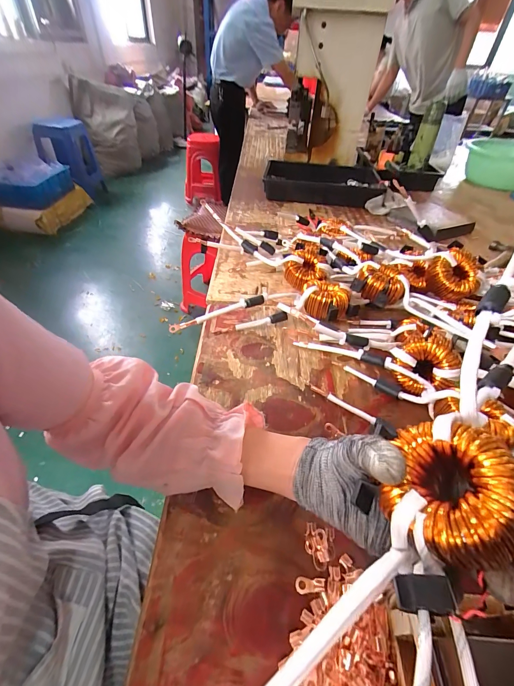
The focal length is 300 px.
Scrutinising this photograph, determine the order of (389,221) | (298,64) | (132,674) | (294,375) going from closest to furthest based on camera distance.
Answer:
(132,674), (294,375), (389,221), (298,64)

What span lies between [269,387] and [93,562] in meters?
0.270

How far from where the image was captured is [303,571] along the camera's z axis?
10.52 inches

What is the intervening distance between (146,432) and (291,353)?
244 millimetres

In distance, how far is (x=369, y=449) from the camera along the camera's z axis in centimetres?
19.3

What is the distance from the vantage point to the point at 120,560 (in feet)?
1.112

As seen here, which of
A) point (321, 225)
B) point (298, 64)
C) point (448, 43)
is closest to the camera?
point (321, 225)

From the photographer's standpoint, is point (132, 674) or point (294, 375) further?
point (294, 375)

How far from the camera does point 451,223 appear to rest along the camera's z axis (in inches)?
29.44

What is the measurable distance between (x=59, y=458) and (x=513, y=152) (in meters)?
1.568

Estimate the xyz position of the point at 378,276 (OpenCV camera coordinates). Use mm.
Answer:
(187, -103, 466)

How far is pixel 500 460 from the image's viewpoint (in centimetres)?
16.2

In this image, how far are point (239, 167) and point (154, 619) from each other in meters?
1.350

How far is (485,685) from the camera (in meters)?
0.160

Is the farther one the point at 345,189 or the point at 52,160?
the point at 52,160

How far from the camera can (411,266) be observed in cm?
50.9

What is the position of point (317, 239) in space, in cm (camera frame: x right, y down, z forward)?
(11.6, -19.8, 58.2)

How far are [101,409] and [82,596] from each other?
0.199m

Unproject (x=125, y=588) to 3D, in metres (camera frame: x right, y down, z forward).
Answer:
(-0.139, 0.259, 0.319)

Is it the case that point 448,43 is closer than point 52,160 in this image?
Yes

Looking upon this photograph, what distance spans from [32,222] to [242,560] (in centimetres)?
245.4

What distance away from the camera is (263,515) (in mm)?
298

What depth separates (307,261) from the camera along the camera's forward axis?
55.1 centimetres
